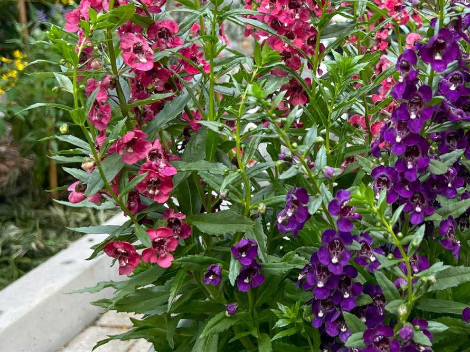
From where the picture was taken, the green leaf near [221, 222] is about 98 cm away.
